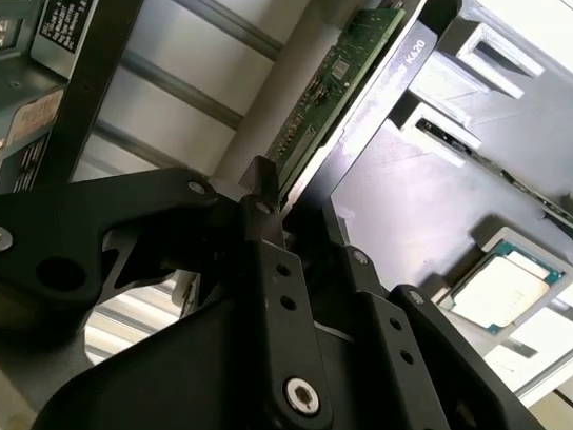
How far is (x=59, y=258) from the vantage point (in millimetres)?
67

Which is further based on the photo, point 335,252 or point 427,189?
point 427,189

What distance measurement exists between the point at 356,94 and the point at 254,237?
0.055 m

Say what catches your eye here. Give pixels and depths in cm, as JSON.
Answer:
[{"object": "gpu", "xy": [341, 73], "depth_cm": 13.7}]

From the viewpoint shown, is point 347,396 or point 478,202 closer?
point 347,396

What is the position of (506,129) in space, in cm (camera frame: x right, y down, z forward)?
(10.8, -4.2, 20.8)

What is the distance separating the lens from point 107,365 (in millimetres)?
61

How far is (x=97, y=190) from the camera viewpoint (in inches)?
3.41

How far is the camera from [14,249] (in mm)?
64

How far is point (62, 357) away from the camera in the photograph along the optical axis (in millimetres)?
63

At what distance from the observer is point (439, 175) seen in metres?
0.219

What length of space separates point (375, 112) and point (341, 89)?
0.014 metres

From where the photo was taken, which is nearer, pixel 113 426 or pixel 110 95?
pixel 113 426

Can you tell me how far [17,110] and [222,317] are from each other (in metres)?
0.124

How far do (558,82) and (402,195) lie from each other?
88 millimetres

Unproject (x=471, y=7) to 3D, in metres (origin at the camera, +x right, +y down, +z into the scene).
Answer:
(0.081, -0.091, 0.183)

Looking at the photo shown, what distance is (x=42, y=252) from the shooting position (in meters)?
0.066

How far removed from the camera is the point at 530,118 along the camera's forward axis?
0.205 metres
